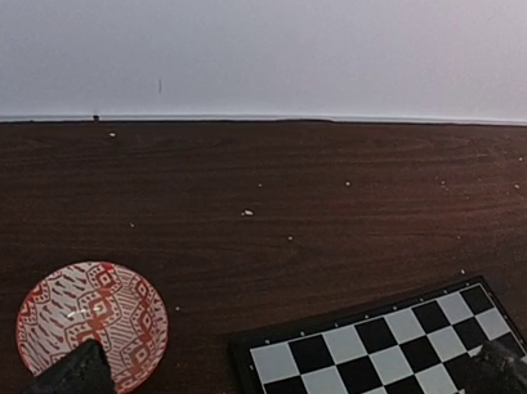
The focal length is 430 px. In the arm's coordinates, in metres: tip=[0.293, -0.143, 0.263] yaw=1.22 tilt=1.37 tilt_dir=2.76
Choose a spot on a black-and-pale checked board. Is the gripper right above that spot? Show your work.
Black-and-pale checked board: at (369, 376)
Where the gripper would land: below the picture
Error right in the picture ≈ 0.106 m
Error up in the picture ≈ 0.107 m
Picture right, in the arm's axes = (cos(yaw), sin(yaw)) = (cos(1.22), sin(1.22)) = (0.344, 0.939)
Picture up, in the arm's axes = (-sin(yaw), cos(yaw)) = (-0.939, 0.344)
Move = error right × picture right + error up × picture up = 0.106 × (0.344, 0.939) + 0.107 × (-0.939, 0.344) = (-0.064, 0.136) m
Goal = tip + move = (0.293, -0.143) + (-0.064, 0.136) = (0.229, -0.007) m
Distance to move = √((-0.064)² + 0.136²) = 0.150 m
Lined up (within 0.02 m)? 0.150 ≥ 0.02, so no
